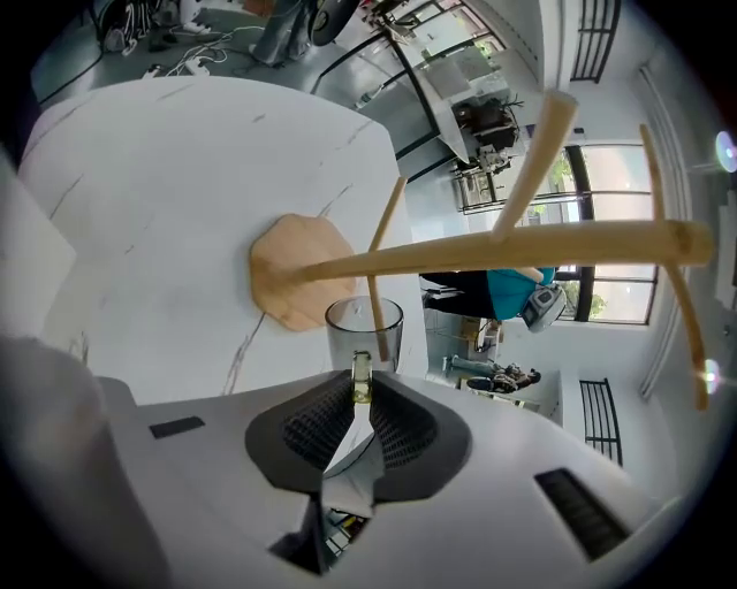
Which is closer: pixel (513, 352), pixel (229, 335)?
A. pixel (229, 335)
B. pixel (513, 352)
A.
From where this photo was taken, how far away is pixel (461, 163)?
A. 513.8 cm
B. 1543.9 cm
C. 296.4 cm
D. 890.7 cm
C.
Would pixel (449, 293) be more than 90 cm from the camera in this shot?
A. No
B. Yes
B.
Out of pixel (286, 180) and pixel (511, 215), which is closer in?
A. pixel (511, 215)
B. pixel (286, 180)
A.
In the actual world, pixel (513, 352) is how far from pixel (511, 215)?
A. 1648.3 cm
B. 257.2 cm
C. 887.4 cm
D. 477.7 cm
D.
How far apart, point to point, are pixel (286, 180) and pixel (449, 293)?
A. 185.5 cm
B. 342.7 cm
A.
Estimate the distance between the camera and pixel (237, 167).
A. 26.0 cm
B. 41.1 cm
C. 64.9 cm
D. 16.5 cm
D.
